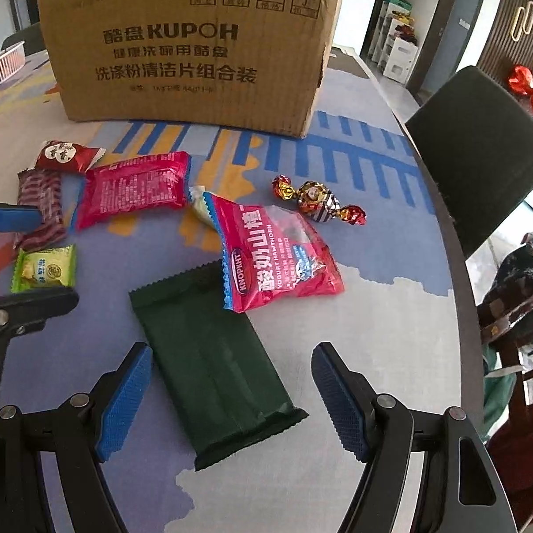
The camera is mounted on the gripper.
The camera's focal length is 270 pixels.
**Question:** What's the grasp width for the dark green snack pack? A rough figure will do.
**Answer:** 2 inches

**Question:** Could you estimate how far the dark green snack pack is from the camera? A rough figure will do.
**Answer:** 4 inches

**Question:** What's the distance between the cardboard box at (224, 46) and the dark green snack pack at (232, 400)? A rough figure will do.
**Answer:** 8 inches

